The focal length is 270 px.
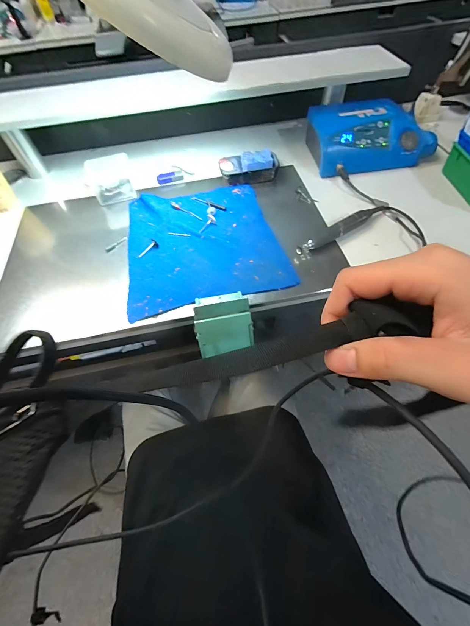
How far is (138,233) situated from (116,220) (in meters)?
0.130

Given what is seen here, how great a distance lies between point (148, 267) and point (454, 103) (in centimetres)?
94.8

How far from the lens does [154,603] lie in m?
0.349

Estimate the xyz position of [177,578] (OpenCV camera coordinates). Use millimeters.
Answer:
(-75, 346, 358)

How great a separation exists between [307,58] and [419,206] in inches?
17.64

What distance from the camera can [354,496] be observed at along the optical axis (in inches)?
39.37

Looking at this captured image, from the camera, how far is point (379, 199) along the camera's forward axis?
566mm

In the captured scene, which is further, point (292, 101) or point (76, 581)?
point (76, 581)

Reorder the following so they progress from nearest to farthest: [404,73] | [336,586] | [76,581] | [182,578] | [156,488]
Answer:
1. [336,586]
2. [182,578]
3. [156,488]
4. [404,73]
5. [76,581]

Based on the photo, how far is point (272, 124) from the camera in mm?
766

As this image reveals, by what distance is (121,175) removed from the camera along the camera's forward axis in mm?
600

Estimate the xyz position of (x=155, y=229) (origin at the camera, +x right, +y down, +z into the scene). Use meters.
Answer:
(-0.156, -0.162, 0.537)

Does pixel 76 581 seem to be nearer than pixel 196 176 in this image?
No

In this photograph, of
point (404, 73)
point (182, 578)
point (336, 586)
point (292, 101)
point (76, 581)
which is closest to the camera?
point (336, 586)

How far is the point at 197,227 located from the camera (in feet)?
1.740

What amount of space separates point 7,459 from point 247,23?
1908 mm

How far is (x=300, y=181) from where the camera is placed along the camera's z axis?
23.83 inches

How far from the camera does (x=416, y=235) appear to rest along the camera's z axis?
1.665ft

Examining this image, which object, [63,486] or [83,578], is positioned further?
[83,578]

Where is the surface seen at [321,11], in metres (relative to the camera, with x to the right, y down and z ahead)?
(0.439, -1.524, 1.388)

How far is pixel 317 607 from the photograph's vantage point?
0.269 m

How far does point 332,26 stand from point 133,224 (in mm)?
1705

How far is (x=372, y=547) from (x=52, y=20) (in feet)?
8.510
